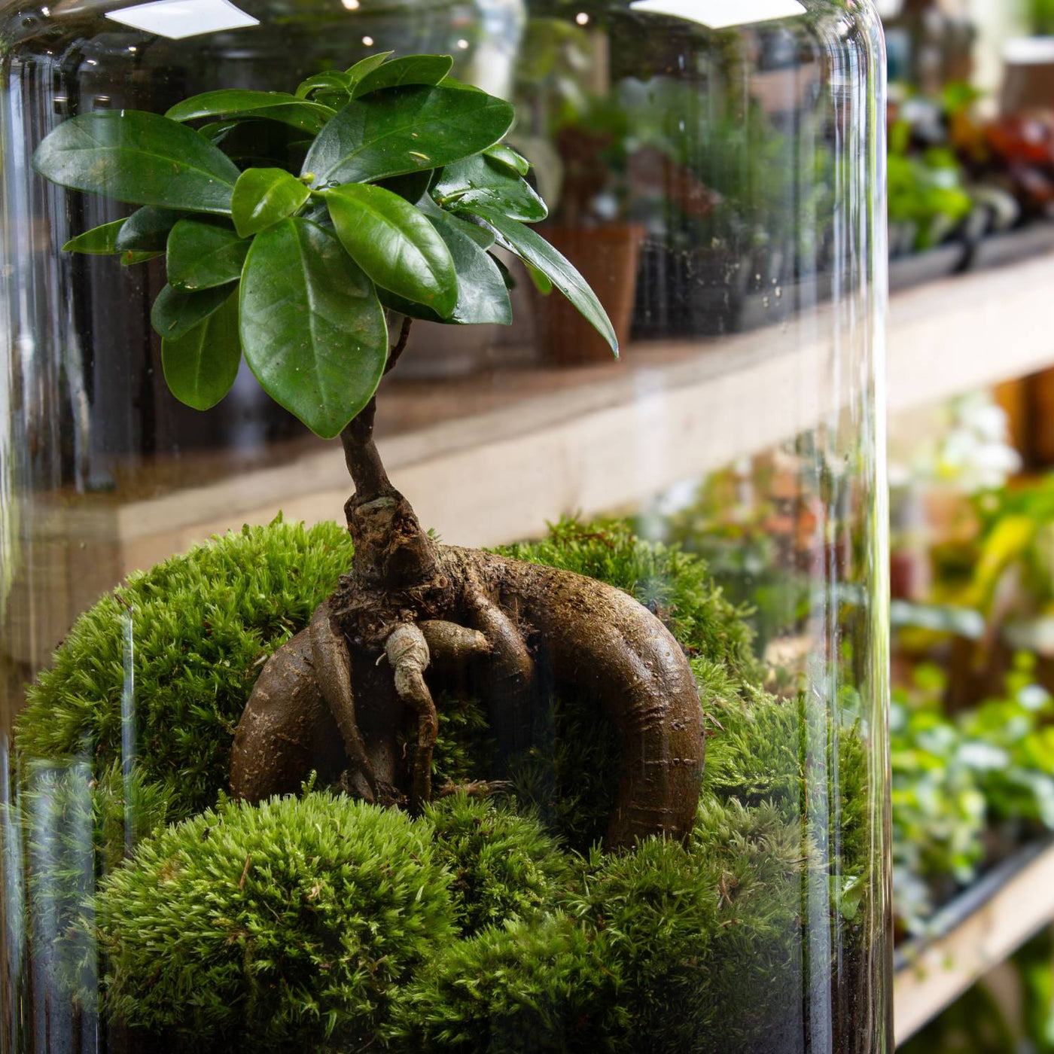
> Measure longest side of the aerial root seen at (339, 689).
The longest measurement of the aerial root seen at (339, 689) is around 1.7 in.
